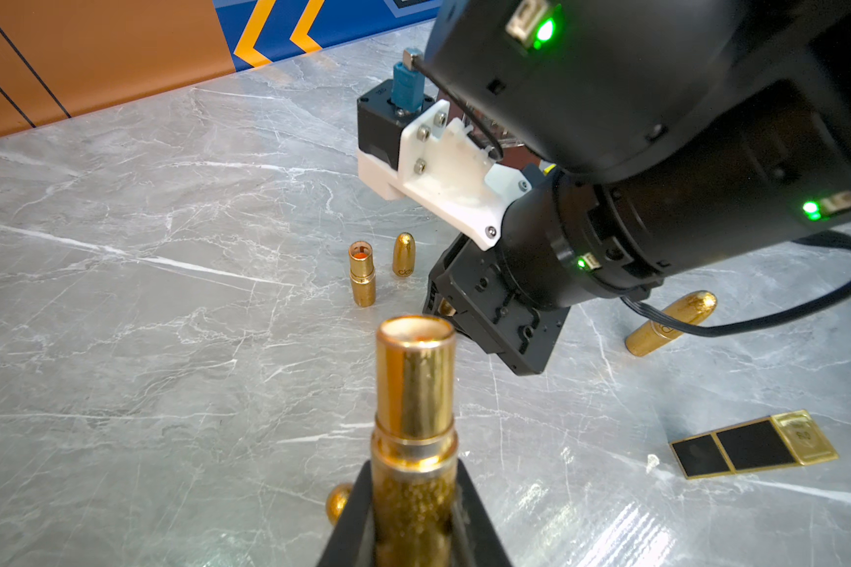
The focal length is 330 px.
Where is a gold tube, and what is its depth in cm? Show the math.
Position in the image: (410, 514)
Opposite edges: (371, 452), (456, 452)
Size in pixels = 456 − 371 = 85 px
Physical size ≈ 1.7 cm
Depth = focal length × physical size / size in pixels = 330 × 1.7 / 85 = 6.6 cm
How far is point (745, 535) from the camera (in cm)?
20.8
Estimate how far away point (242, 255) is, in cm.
28.9
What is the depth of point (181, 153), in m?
0.351
